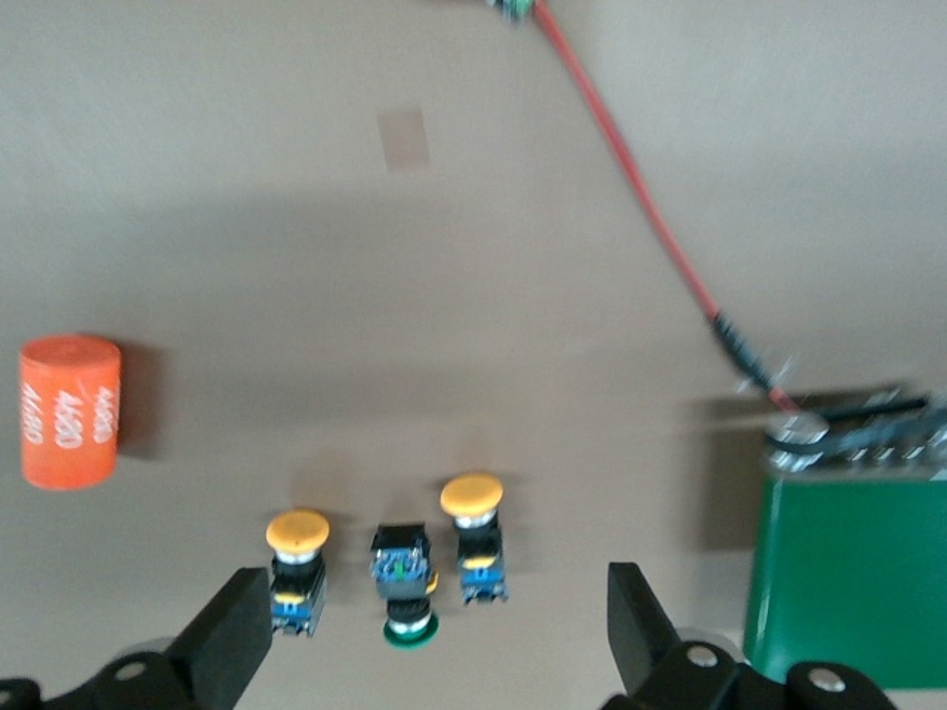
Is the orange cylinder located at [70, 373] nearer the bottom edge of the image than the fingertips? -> No.
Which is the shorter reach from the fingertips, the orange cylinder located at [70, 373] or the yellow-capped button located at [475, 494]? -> Go with the yellow-capped button.
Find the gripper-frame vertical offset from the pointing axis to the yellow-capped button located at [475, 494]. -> Move the gripper 0.036 m down.
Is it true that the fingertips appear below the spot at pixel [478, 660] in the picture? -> No.
